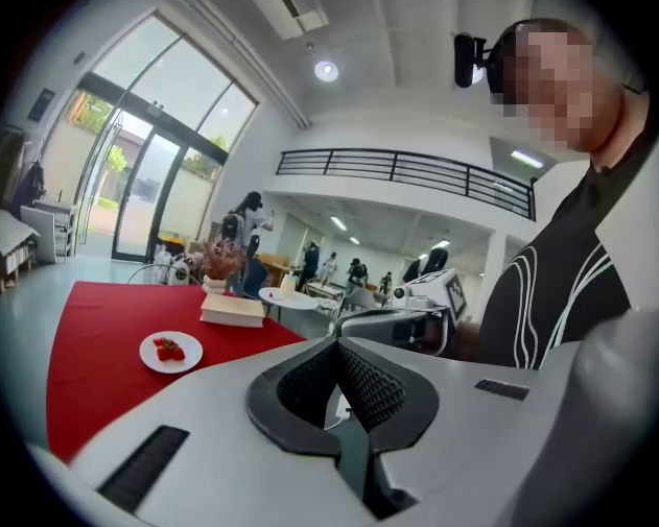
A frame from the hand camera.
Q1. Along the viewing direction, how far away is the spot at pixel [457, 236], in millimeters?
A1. 3347 millimeters

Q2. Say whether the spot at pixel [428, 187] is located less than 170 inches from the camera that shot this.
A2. yes

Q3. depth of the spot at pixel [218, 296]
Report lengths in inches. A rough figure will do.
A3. 22 inches

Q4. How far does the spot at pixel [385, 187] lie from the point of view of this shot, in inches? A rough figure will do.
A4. 108 inches

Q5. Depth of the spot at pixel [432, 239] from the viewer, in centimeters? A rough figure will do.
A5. 410 centimeters

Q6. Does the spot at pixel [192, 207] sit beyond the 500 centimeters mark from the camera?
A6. no

